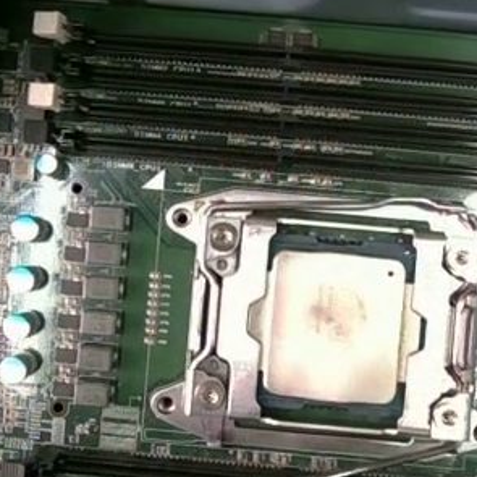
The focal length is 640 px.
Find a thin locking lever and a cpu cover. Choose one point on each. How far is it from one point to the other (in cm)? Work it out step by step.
Thin locking lever: at (338, 474), depth ≈ 18.8 cm
Cpu cover: at (228, 314), depth ≈ 18.6 cm
Offset in the image plane ≈ 5.8 cm
Depth offset = 18.8 - 18.6 = 0.2 cm
Distance = √(offset in the image plane² + depth offset²) = √(5.8² + 0.2²) = 5.8 cm
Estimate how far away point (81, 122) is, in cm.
19.1
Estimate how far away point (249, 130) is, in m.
0.19
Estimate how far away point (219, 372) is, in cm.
18.8
